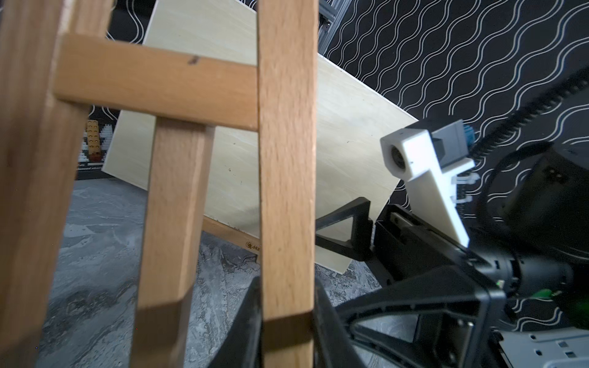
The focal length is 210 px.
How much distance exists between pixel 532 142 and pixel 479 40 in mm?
261

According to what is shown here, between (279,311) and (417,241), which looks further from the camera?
(417,241)

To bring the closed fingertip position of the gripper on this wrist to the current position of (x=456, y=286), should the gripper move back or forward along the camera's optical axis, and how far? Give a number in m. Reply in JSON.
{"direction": "forward", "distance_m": 0.028}

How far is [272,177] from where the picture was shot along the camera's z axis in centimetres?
6.7

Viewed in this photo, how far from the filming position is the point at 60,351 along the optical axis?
0.718 feet

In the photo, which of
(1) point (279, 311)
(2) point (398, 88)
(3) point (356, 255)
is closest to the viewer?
(1) point (279, 311)

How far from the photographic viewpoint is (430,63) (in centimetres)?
58.3

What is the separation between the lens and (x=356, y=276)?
0.48 meters

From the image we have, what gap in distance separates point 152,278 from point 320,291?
2.49 inches

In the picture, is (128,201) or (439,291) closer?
(439,291)

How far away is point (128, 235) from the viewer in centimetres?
32.1

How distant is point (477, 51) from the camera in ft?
1.68

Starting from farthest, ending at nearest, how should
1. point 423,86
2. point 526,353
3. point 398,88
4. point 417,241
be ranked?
point 398,88 → point 423,86 → point 526,353 → point 417,241

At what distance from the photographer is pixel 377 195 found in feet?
1.19

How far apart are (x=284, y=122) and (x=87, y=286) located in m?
0.35

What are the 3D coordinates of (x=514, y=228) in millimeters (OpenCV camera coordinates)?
(174, 40, 160)

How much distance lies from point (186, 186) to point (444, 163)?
166 millimetres

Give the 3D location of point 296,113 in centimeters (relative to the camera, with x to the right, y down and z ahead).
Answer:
(0.2, -1.8, 6.6)

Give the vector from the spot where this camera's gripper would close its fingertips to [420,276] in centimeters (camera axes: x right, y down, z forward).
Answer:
(8.5, 1.2, 4.0)

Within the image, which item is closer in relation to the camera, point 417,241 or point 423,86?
point 417,241

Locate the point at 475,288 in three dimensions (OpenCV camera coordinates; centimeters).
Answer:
(10.7, 6.3, 12.0)

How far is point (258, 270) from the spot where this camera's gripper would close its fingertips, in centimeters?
31.5

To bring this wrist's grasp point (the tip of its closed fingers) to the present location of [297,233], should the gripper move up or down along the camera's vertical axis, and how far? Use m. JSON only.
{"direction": "up", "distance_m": 0.032}

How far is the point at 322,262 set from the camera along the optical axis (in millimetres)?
392

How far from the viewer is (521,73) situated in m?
0.47

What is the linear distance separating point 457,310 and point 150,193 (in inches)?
6.78

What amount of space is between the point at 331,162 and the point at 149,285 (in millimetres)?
302
